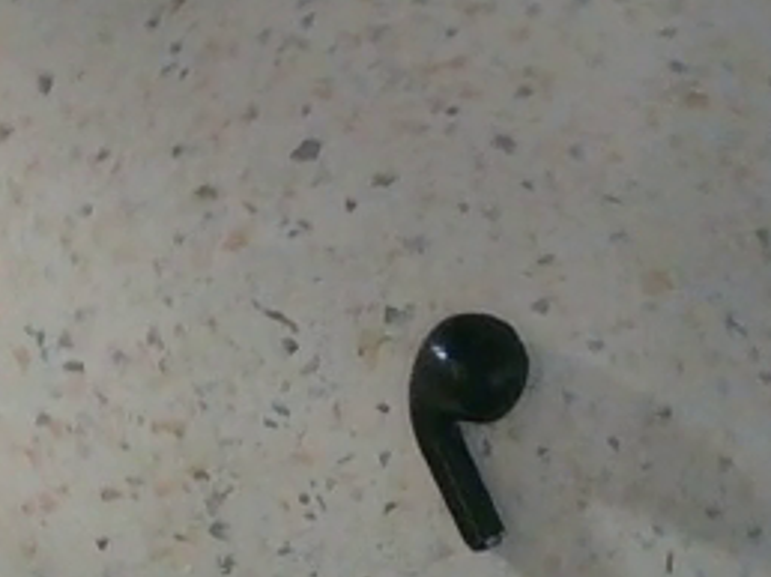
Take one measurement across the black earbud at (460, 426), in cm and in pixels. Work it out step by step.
True size ≈ 2.8 cm
Edges: (448, 508), (478, 316)
Size in pixels = √((478 − 448)² + (508 − 316)²) = 194 px
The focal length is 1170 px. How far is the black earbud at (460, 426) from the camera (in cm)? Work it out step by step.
Depth = focal length × true size / size in pixels = 1170 × 2.8 / 194 = 16.9 cm
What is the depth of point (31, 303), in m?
0.172
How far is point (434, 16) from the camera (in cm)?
17.3
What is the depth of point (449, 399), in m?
0.160
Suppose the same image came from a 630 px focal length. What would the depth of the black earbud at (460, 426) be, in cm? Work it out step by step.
Depth = focal length × true size / size in pixels = 630 × 2.8 / 194 = 9.1 cm
